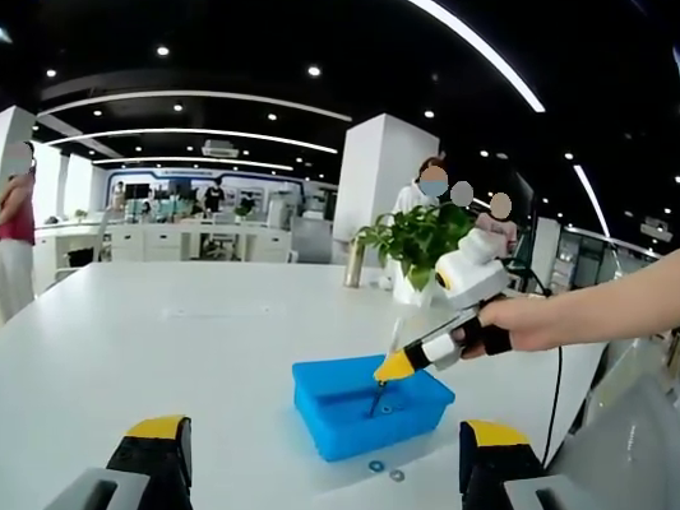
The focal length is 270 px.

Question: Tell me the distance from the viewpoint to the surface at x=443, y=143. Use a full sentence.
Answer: Looking through the camera, the surface at x=443, y=143 is about 3.64m away.

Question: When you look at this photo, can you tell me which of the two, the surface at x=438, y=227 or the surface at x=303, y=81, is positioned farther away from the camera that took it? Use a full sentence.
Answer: Measured from the camera, the farther of the surface at x=438, y=227 and the surface at x=303, y=81 is the surface at x=303, y=81.

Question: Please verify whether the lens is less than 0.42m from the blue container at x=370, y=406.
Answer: yes

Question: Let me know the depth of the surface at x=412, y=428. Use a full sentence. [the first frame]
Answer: The surface at x=412, y=428 sits 0.25m from the camera.

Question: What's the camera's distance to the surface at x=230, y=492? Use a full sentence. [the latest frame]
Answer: From where the picture was taken, the surface at x=230, y=492 is about 0.15m away.

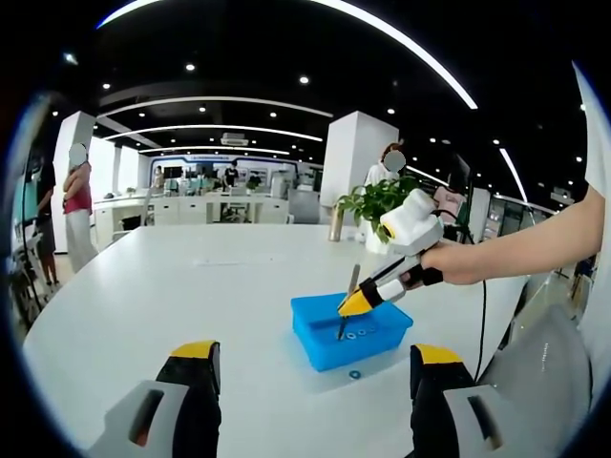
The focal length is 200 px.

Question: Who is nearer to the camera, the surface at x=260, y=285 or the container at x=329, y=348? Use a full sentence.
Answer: In the depth comparison of the surface at x=260, y=285 and the container at x=329, y=348, the closer one is the container at x=329, y=348.

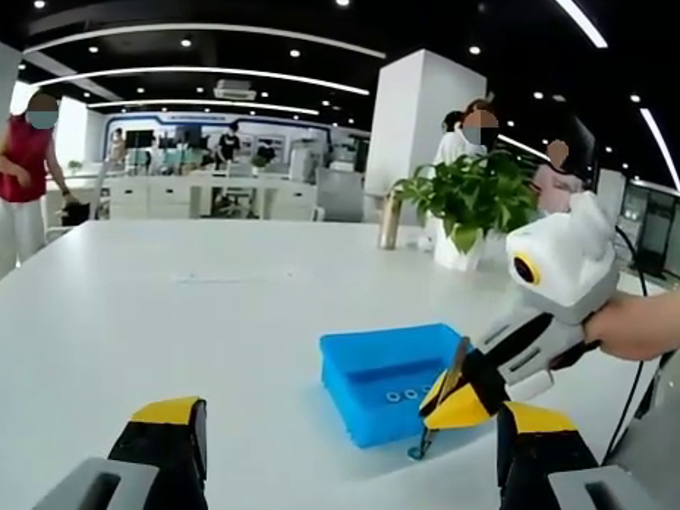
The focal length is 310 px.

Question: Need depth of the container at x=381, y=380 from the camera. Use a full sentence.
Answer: The range from the camera to the container at x=381, y=380 is 0.33m.

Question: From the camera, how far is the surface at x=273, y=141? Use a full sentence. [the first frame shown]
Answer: The distance from the camera to the surface at x=273, y=141 comes out to 4.63m.

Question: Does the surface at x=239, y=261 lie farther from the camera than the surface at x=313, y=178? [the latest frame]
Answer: no

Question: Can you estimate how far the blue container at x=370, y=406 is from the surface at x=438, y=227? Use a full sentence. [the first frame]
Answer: In the real scene, the surface at x=438, y=227 and the blue container at x=370, y=406 are separated by 0.55m, point to point.

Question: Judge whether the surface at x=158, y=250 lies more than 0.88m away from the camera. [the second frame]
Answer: no

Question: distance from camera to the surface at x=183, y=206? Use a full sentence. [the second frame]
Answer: The surface at x=183, y=206 lies at roughly 2.07m from the camera.

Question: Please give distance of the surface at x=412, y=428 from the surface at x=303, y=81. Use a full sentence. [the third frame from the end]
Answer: Between the surface at x=412, y=428 and the surface at x=303, y=81, the distance is 3.32m.

